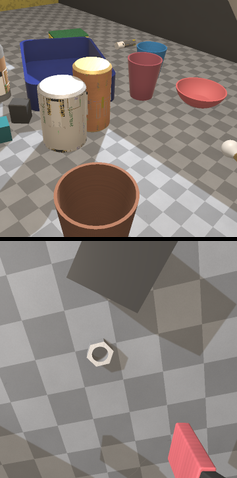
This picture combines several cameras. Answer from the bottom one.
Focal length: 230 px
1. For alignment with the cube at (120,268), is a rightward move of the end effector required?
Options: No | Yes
Yes
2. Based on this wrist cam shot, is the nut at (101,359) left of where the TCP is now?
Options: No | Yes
No
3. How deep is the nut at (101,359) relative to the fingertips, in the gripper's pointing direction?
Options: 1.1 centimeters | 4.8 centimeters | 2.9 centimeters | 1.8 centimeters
4.8 centimeters
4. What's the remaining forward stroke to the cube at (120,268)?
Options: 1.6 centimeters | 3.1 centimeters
1.6 centimeters
